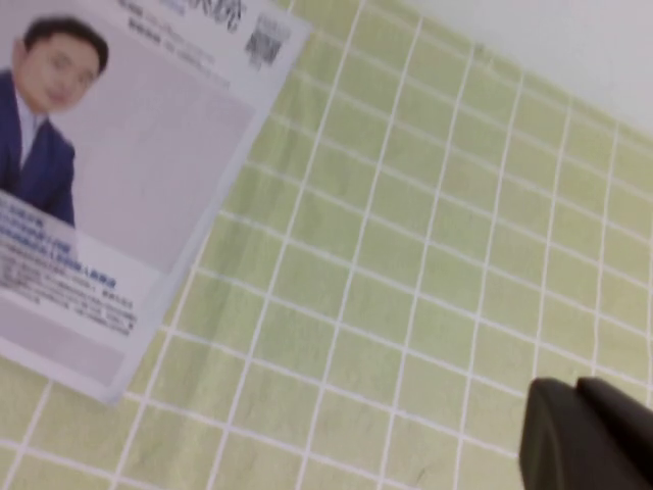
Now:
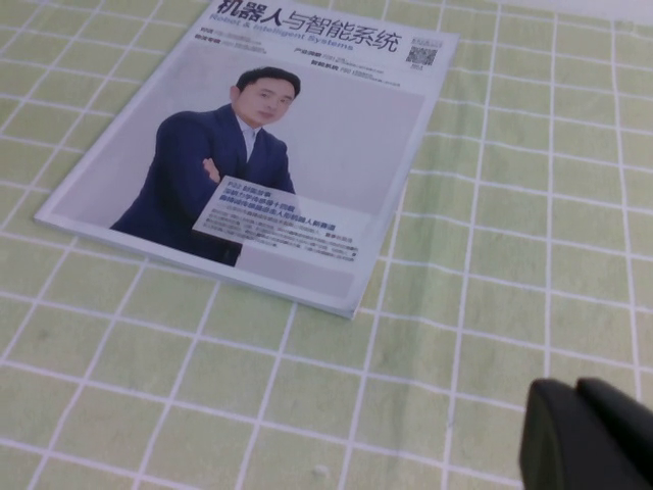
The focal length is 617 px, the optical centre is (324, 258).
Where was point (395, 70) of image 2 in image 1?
[229, 61]
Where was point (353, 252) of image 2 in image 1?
[130, 322]
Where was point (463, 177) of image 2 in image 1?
[273, 231]
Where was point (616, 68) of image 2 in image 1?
[458, 112]
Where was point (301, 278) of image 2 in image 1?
[62, 350]
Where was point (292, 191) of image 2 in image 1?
[71, 222]
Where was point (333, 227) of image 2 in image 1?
[113, 282]
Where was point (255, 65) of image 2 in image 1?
[53, 9]
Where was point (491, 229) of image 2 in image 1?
[287, 303]
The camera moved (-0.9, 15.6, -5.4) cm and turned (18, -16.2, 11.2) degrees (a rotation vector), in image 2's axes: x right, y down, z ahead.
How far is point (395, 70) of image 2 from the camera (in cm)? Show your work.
In image 1: (229, 61)
Lens distortion: small
Corrected for the turn = (229, 61) rotated by (-18, 16.2, -11.2) degrees = (389, 266)
Parallax in y = 266 - 70 = 196 px
Pixels from centre = 266 - 258 = 8 px
Depth = (focal length · move down - pixels from centre · move ahead) / parallax = (617 · 15.6 - 8 · (-5.4)) / 196 = (9625.2 - (-43.2)) / 196 = 9668.4 / 196 = 49.3 cm
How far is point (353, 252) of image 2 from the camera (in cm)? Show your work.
In image 1: (130, 322)
Lens distortion: small
Corrected for the turn = (130, 322) rotated by (-18, 16.2, -11.2) degrees = (338, 546)
Parallax in y = 546 - 252 = 294 px
Pixels from centre = 546 - 258 = 288 px
Depth = (focal length · move down - pixels from centre · move ahead) / parallax = (617 · 15.6 - 288 · (-5.4)) / 294 = (9625.2 - (-1555.2)) / 294 = 11180.4 / 294 = 38.0 cm
